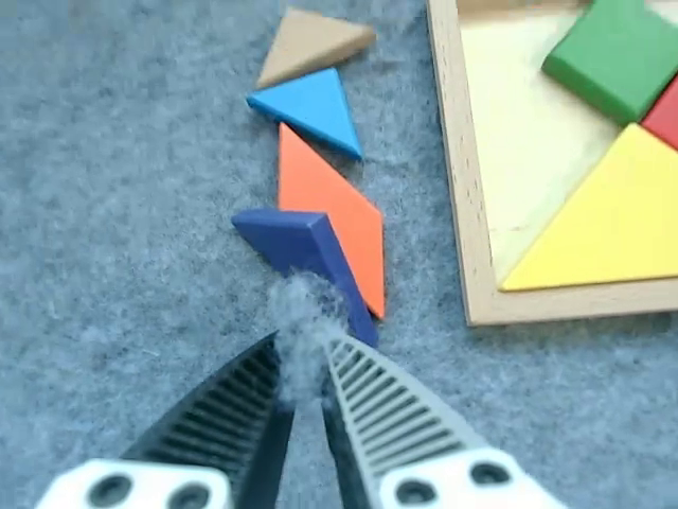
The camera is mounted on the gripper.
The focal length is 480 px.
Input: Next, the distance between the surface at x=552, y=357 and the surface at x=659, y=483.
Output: About 4.7 centimetres
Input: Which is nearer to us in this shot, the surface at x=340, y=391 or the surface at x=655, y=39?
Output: The surface at x=340, y=391
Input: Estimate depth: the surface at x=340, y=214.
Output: About 16.1 centimetres
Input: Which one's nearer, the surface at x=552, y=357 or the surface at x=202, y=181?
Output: The surface at x=552, y=357
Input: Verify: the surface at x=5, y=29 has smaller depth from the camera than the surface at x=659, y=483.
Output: No
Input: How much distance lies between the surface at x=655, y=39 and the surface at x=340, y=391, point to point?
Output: About 15.7 centimetres
